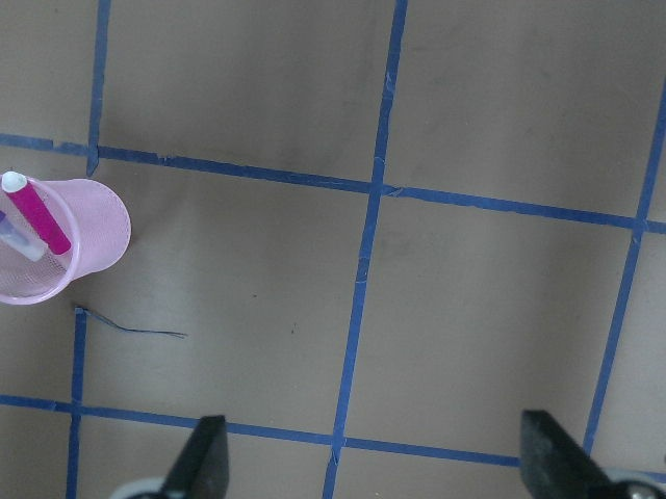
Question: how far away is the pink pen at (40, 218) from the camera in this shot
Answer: 33.5 centimetres.

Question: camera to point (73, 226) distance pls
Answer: 32.6 centimetres.

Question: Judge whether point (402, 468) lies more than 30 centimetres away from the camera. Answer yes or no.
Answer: Yes.

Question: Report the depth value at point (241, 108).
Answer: 41.6 centimetres.

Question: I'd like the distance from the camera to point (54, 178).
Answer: 42.3 centimetres.

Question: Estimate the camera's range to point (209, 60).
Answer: 41.0 centimetres.

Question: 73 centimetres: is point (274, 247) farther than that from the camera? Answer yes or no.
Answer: No.

